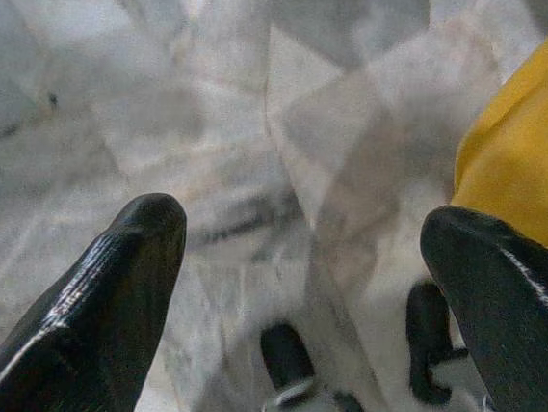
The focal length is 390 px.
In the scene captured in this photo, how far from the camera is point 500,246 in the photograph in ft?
0.233

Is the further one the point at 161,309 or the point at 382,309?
the point at 382,309

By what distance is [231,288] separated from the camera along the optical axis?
0.666 m

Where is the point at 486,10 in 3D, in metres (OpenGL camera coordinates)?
(0.425, 0.391, -0.754)

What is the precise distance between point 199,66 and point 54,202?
13.97 inches

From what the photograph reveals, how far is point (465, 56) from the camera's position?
29.06 inches

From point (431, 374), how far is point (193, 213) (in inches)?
18.22

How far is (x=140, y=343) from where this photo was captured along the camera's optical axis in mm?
75

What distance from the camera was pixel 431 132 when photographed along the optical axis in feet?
2.345

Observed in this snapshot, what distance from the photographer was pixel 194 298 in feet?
2.178

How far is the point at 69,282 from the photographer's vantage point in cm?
6.4

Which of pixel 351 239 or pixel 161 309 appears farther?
pixel 351 239

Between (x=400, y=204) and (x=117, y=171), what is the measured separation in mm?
507

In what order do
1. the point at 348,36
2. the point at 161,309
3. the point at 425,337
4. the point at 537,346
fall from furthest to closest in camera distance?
1. the point at 348,36
2. the point at 425,337
3. the point at 161,309
4. the point at 537,346

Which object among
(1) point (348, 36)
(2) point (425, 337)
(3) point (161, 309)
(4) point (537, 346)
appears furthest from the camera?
(1) point (348, 36)

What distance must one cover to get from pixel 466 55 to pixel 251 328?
2.133 ft

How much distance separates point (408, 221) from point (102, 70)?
0.625 meters

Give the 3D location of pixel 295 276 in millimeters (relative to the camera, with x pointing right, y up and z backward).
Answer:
(36, -120, -670)

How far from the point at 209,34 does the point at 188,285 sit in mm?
465

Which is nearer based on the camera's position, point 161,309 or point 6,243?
point 161,309

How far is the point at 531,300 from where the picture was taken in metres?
0.063

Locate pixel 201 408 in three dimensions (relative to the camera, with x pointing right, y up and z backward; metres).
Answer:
(-0.117, -0.329, -0.643)

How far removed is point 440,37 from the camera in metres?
0.742
